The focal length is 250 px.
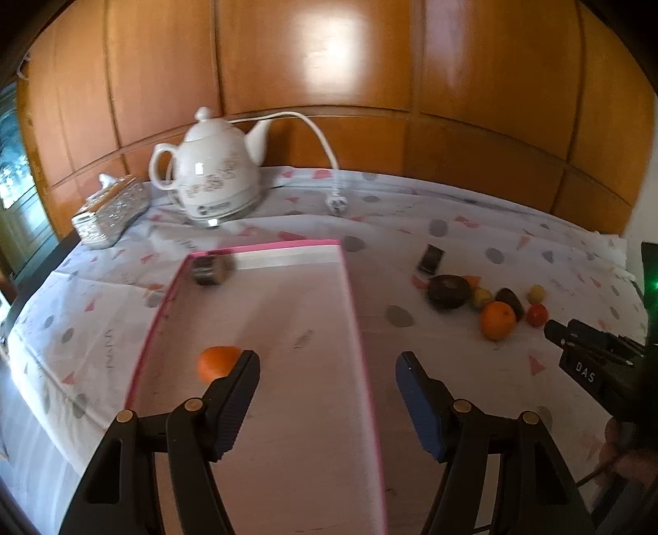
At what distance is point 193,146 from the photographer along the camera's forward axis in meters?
0.307

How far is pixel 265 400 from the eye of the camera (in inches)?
7.00

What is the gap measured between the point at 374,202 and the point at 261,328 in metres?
0.301

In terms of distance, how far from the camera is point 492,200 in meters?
0.420

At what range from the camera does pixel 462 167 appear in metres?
0.414

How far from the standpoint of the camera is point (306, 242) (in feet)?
0.921

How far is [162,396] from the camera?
17.2cm

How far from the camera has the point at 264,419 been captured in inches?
6.53

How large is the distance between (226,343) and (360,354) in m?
0.123

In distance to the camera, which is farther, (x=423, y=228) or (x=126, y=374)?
(x=423, y=228)

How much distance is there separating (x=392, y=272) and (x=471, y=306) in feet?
0.327

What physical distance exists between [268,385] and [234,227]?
0.835 ft

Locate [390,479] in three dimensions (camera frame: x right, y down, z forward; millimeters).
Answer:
(44, 133, 133)

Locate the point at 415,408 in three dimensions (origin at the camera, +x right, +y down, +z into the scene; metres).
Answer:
(0.034, 0.046, 0.084)

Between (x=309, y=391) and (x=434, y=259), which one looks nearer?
(x=309, y=391)

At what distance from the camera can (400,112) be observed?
1.221ft

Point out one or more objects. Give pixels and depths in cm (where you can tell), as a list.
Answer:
- white electric kettle [214,181]: 33.3 cm
- pink-rimmed tray [349,313]: 21.8 cm
- silver tissue box [109,210]
- small dark packet [431,259]: 26.6 cm
